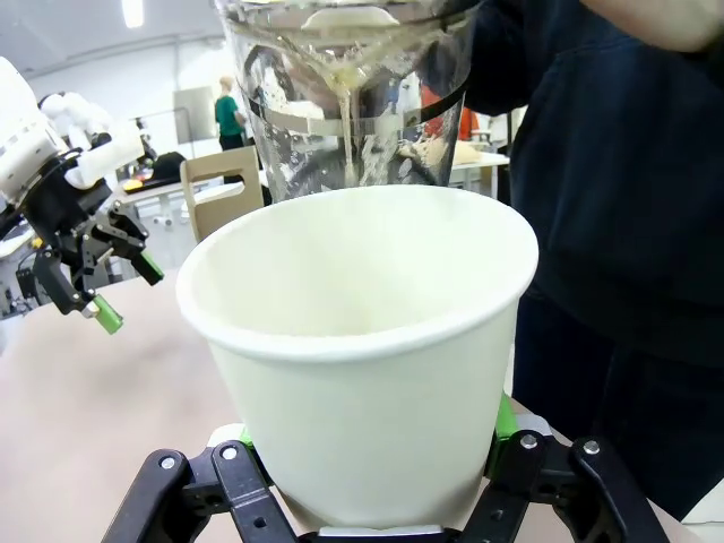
the camera and the spot at pixel 136,115 less than 10 m apart? Reply YES or NO.
YES
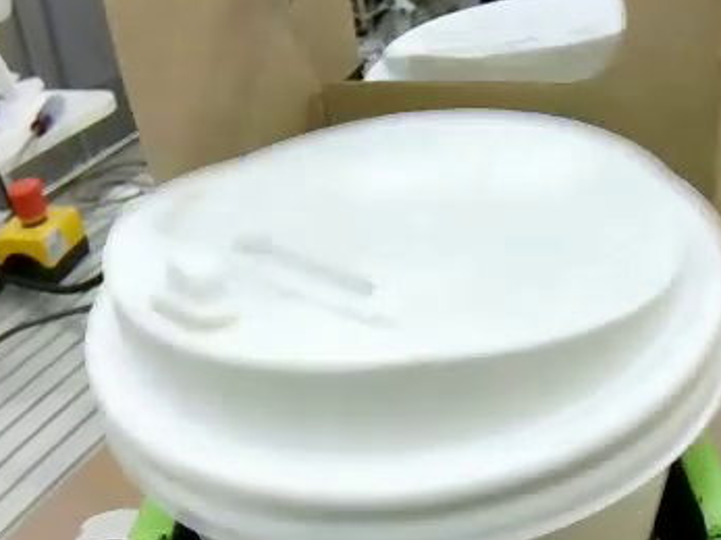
the camera and the spot at pixel 44,300 less than 2 m apart? Reply YES or NO.
YES
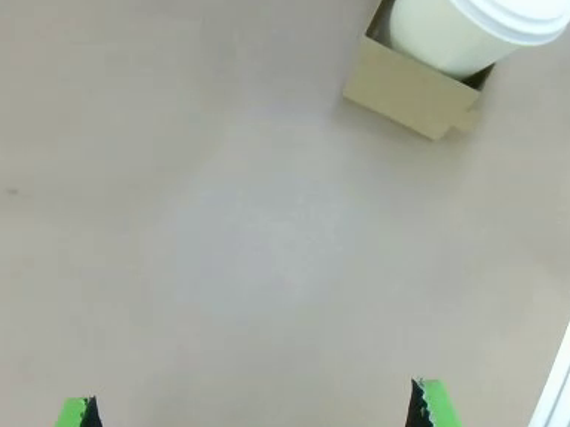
the camera and the spot at pixel 88,285 less than 0.9 m apart? Reply YES or NO.
YES
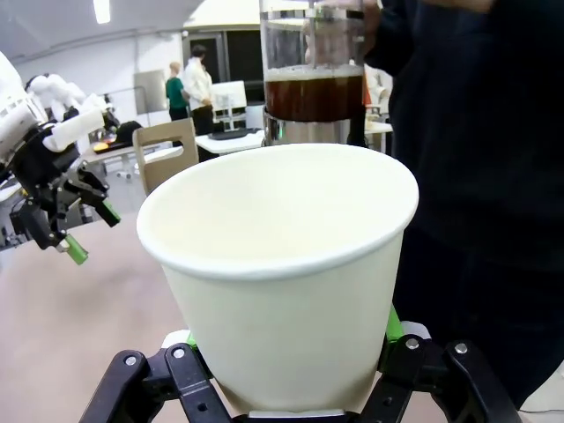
the camera and the spot at pixel 208,105 less than 1.7 m apart? Reply YES or NO.
NO
